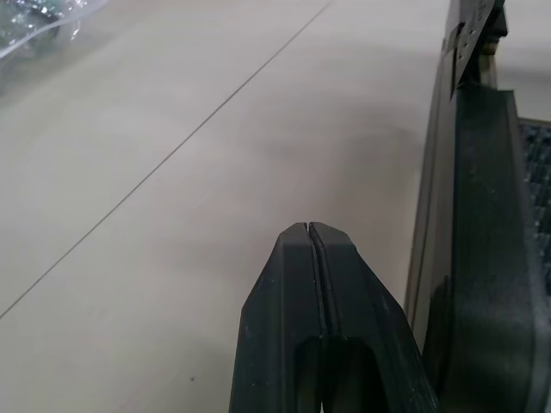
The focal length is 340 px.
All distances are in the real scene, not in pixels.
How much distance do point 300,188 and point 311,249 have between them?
0.452 ft

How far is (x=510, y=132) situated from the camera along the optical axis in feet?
0.314

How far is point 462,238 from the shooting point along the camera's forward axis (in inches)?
2.96

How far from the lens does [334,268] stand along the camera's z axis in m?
0.069

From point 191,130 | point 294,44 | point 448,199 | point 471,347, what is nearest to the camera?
point 471,347

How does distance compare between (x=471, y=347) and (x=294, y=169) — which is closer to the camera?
(x=471, y=347)

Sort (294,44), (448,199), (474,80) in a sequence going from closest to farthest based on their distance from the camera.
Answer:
1. (448,199)
2. (474,80)
3. (294,44)

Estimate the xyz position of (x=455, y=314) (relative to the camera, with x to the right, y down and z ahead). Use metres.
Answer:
(0.034, 0.021, 0.065)

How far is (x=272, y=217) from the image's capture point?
0.643 feet

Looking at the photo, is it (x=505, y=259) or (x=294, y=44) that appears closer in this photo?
(x=505, y=259)

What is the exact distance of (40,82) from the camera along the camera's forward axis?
13.06 inches

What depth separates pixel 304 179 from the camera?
0.703 feet

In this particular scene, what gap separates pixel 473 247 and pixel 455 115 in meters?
0.052

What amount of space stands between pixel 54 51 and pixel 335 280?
1.388 feet

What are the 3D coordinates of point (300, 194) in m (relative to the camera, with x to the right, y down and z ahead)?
(0.015, -0.008, 0.206)

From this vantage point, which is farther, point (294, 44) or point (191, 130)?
point (294, 44)

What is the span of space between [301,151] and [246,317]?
18.3 cm

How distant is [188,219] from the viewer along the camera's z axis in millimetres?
203

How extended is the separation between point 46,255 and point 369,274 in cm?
19.6

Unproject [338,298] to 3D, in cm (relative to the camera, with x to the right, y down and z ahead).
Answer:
(1.2, 1.7, 6.3)

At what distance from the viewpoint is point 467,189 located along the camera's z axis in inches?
3.33

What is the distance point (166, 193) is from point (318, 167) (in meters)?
0.099

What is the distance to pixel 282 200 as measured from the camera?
0.205m
